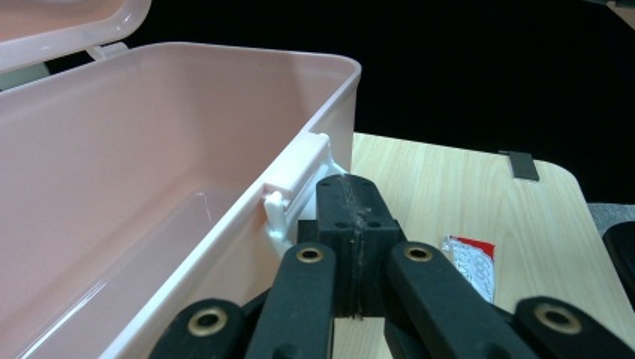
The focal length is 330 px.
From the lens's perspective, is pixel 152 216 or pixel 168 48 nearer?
pixel 168 48

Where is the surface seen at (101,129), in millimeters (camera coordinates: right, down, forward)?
(-137, -32, 205)

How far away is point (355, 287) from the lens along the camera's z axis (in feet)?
0.259

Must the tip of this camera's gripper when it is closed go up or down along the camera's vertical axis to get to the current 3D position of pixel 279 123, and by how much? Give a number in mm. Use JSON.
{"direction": "up", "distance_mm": 48}

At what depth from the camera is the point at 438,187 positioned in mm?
296

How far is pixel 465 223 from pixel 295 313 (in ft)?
0.790

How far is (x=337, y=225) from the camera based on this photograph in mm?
79

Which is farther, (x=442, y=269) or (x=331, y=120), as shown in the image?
(x=331, y=120)

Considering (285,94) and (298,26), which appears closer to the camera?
(285,94)

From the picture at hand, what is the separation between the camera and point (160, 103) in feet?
0.802

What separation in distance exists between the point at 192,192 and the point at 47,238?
117mm

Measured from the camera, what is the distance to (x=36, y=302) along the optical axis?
0.190 meters

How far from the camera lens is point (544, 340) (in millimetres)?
48

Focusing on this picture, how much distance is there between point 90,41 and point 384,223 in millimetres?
211

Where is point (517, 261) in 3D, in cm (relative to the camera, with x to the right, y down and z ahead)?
(14.2, 5.8, 23.0)

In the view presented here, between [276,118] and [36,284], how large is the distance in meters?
0.176

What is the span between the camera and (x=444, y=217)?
0.266 metres

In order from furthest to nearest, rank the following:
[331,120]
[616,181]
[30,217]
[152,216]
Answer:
[616,181] > [152,216] > [30,217] > [331,120]

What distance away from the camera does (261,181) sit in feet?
0.270

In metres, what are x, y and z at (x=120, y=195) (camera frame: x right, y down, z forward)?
(-0.139, 0.011, 0.229)

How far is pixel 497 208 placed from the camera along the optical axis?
27.3 centimetres

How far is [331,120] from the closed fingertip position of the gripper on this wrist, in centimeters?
4.1

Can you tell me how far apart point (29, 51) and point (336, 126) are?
0.164 meters

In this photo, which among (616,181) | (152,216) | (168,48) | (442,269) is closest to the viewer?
(442,269)

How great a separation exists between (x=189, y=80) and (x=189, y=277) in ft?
0.688

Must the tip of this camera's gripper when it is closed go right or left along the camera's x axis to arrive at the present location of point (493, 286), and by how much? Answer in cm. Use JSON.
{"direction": "right", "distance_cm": 10.6}

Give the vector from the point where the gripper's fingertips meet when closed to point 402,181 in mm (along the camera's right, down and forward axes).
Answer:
(70, -6, 191)
